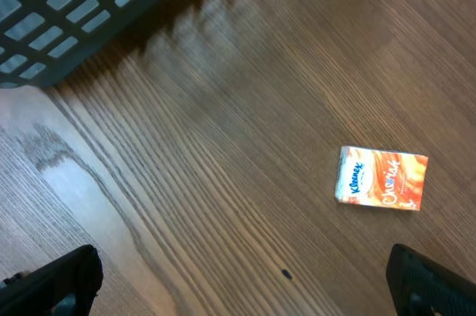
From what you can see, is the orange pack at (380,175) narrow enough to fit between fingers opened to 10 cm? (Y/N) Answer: Y
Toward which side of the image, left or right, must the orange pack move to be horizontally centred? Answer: Left
